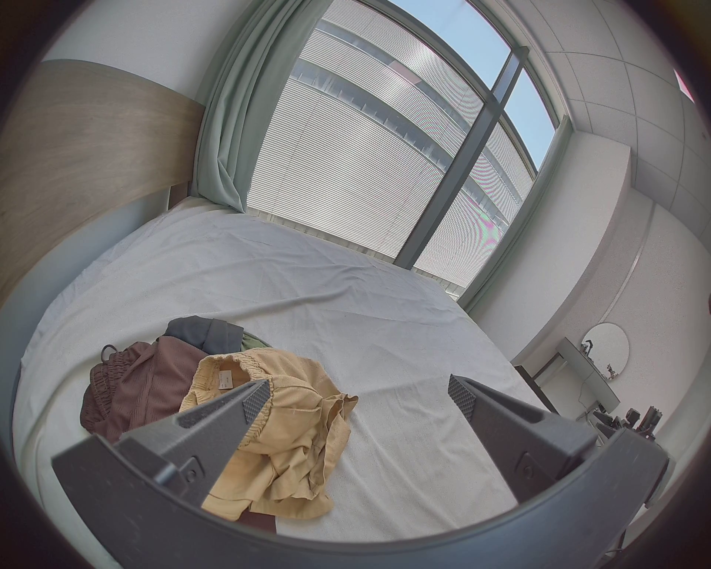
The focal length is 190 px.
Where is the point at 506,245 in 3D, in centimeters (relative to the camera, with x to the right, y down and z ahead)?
(157.4, -40.9, 166.6)

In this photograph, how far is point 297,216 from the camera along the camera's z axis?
3.776 feet

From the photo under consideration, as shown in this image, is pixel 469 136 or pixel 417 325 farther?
pixel 469 136

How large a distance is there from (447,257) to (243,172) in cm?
171.1

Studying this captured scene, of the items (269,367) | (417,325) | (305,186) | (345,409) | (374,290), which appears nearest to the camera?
(269,367)

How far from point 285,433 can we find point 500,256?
2.272 meters

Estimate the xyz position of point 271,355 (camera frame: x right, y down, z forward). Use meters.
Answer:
(-0.123, 0.105, 0.262)

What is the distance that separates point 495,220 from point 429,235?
2.862ft

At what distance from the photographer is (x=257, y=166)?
0.886m

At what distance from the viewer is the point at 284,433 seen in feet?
0.619

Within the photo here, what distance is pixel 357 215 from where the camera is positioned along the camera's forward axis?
1294 millimetres

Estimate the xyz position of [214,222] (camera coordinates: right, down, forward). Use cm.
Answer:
(-60.9, -27.2, 69.9)

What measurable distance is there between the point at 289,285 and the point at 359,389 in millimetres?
386

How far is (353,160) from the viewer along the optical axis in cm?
106.1

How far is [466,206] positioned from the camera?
4.701 feet

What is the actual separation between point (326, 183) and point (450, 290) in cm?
162.5

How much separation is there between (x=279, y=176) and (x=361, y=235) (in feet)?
2.273

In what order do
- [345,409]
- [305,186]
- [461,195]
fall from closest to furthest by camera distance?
[345,409], [305,186], [461,195]

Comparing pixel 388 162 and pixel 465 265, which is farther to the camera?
pixel 465 265

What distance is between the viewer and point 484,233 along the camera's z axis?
166.9 cm

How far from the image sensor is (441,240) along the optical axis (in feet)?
5.100

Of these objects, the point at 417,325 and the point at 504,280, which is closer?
the point at 417,325

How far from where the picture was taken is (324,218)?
1.222m
